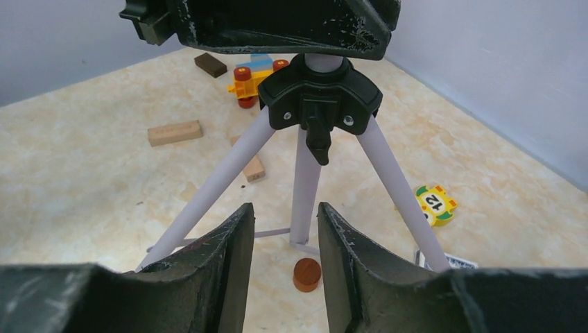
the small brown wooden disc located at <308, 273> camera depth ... 31 centimetres
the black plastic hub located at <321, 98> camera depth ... 14 centimetres
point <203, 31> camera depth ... 12 centimetres
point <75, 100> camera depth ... 49 centimetres
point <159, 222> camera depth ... 37 centimetres
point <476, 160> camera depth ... 46 centimetres
